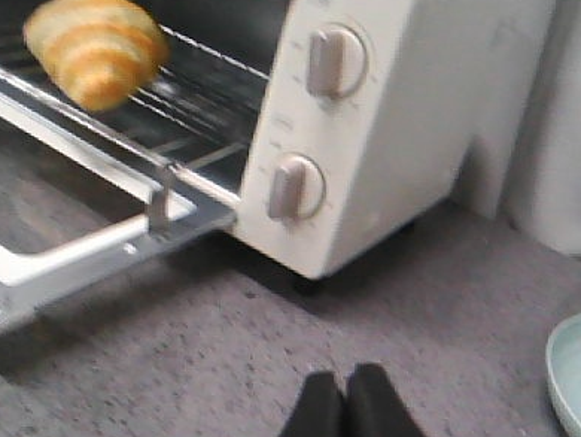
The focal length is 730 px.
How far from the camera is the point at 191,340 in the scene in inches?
15.42

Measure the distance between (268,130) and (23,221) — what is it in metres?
0.161

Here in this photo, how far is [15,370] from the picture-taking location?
1.130ft

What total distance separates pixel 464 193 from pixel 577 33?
0.542ft

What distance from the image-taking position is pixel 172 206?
17.29 inches

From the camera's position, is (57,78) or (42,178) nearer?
(57,78)

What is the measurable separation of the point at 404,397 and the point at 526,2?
0.287 m

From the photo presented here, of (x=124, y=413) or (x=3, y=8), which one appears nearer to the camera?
(x=124, y=413)

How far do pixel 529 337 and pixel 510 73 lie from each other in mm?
242

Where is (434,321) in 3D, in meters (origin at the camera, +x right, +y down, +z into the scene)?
(0.093, 0.067, 0.467)

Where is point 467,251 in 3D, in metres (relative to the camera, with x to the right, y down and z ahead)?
(0.140, 0.026, 0.569)

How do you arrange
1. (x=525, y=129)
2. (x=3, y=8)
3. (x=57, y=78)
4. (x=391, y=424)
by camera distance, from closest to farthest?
(x=391, y=424) → (x=57, y=78) → (x=3, y=8) → (x=525, y=129)

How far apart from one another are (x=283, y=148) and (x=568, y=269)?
0.982 feet

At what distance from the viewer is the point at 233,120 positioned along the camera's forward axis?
23.11 inches

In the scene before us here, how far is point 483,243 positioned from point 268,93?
0.263 meters

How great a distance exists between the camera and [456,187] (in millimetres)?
656

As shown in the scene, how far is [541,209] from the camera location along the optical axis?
648mm

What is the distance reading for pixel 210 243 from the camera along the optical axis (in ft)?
1.585

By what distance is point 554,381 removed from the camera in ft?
1.281

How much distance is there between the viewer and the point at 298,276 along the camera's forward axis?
0.451 m

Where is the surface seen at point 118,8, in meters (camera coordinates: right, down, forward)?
(-0.106, -0.130, 0.465)

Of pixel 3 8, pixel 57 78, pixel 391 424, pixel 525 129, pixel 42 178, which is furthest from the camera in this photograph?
pixel 525 129

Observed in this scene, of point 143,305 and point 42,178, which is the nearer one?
point 143,305
